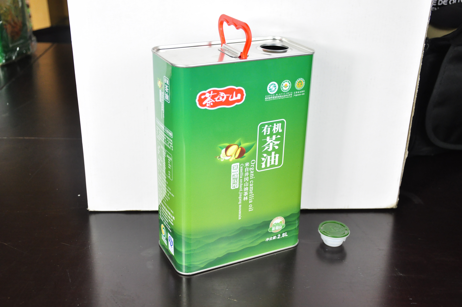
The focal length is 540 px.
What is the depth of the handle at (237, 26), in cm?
56.8
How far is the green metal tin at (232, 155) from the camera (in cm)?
62.4
